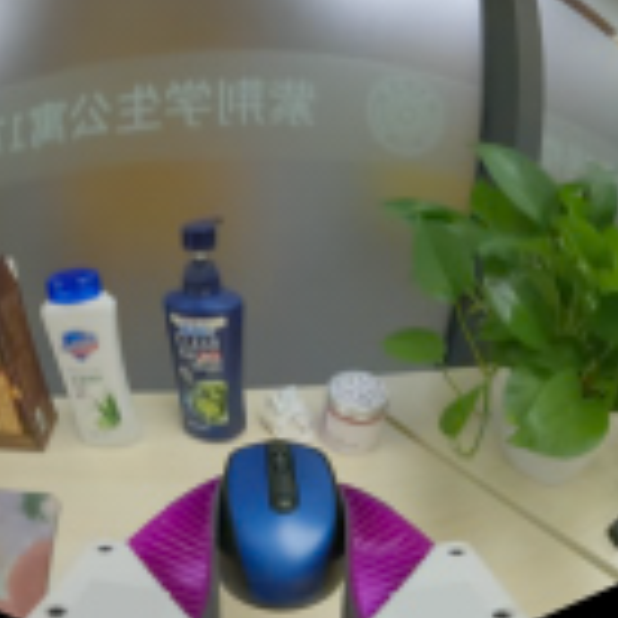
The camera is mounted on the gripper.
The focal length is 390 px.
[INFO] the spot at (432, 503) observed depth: 0.360 metres
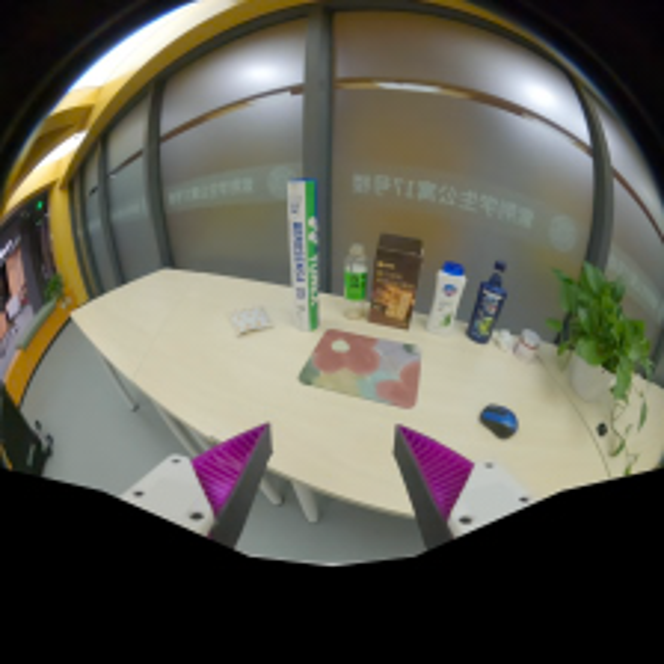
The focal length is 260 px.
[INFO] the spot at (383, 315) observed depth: 0.706 metres
